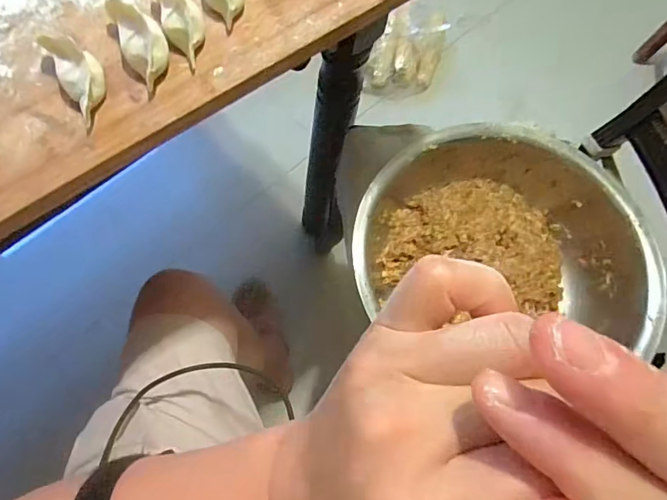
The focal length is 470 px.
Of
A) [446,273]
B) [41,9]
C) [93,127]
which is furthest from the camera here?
[41,9]

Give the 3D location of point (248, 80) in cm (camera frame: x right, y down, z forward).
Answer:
(-6.0, -11.8, 32.5)

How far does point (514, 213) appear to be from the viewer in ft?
2.062

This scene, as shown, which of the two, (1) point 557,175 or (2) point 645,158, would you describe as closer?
(1) point 557,175

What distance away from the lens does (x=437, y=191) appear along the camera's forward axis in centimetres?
63.9

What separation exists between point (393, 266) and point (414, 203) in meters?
0.092

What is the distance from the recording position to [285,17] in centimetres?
34.2

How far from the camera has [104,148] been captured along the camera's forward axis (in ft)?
0.950

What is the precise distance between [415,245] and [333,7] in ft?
1.060

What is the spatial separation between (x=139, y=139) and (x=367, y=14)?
0.639ft

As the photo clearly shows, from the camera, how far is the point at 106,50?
0.313 m

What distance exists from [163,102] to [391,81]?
1.030m

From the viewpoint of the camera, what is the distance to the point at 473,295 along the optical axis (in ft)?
0.478

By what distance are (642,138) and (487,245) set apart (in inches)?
11.51

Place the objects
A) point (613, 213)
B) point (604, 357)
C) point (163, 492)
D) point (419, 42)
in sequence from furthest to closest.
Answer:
1. point (419, 42)
2. point (613, 213)
3. point (163, 492)
4. point (604, 357)

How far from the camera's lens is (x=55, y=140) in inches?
11.28

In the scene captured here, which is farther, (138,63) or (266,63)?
(266,63)

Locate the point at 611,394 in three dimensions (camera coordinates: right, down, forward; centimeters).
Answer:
(5.5, 2.9, 10.0)

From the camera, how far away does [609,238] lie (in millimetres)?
599

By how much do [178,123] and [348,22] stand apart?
146 mm

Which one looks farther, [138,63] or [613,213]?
[613,213]

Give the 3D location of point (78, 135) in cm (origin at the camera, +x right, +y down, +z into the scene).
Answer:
(-16.4, -7.4, 28.9)

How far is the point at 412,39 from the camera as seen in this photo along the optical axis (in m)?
1.213
